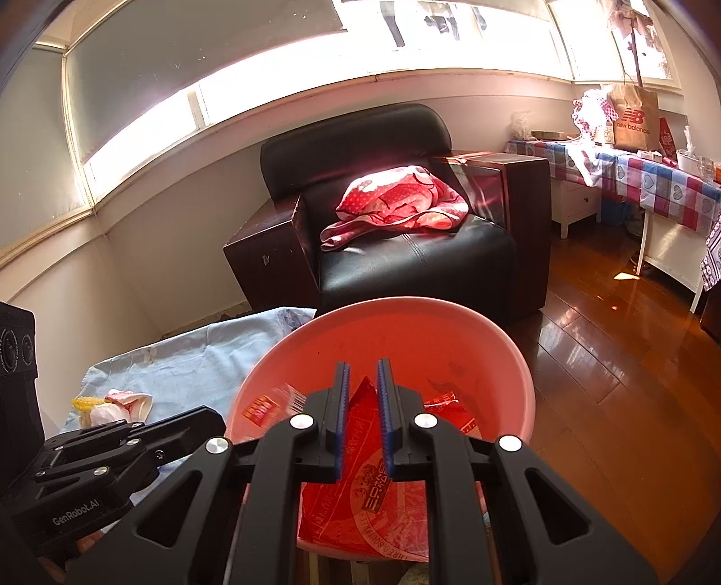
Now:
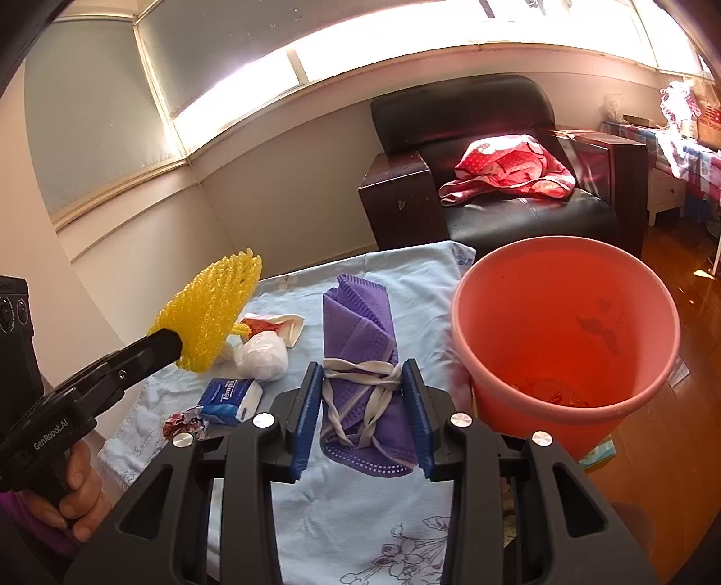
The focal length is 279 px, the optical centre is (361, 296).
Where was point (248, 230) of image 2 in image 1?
[151, 282]
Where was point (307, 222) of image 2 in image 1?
[204, 272]
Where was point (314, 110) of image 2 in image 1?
[207, 156]
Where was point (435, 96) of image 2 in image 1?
[324, 134]
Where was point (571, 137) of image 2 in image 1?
[463, 162]
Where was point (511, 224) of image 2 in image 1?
[389, 266]
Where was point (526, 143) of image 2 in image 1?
[412, 174]
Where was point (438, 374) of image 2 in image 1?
hidden
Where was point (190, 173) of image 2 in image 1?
[96, 224]
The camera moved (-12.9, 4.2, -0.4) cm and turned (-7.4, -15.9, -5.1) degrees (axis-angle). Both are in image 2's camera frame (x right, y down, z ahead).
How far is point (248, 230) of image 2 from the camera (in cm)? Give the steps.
In image 1: (151, 282)
Lens distortion: too large to triangulate
Depth ≈ 146.6 cm
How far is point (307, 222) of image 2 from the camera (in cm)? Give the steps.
In image 1: (204, 272)
Lens distortion: too large to triangulate
Depth ≈ 143.5 cm
